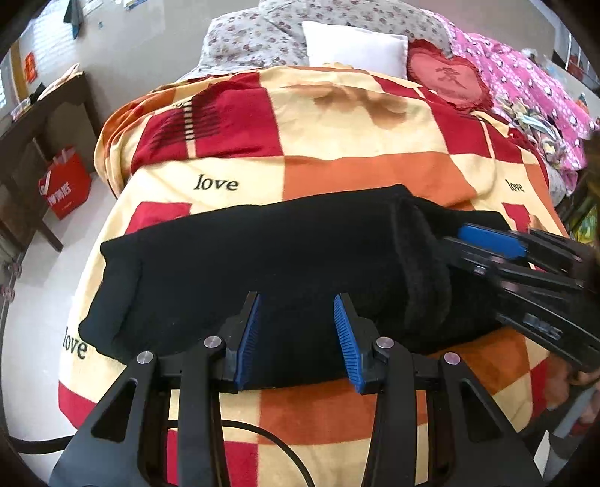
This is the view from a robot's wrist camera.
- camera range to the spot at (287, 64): 659 millimetres
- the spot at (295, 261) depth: 177 millimetres
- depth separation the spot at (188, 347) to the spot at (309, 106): 151 millimetres
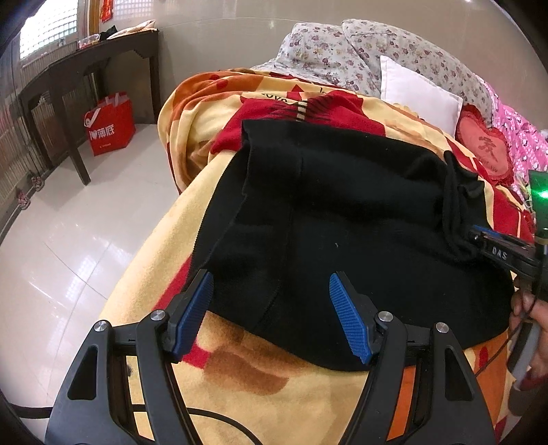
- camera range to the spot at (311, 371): 121 millimetres
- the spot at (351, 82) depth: 648 millimetres
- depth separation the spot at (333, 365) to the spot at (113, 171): 866 millimetres
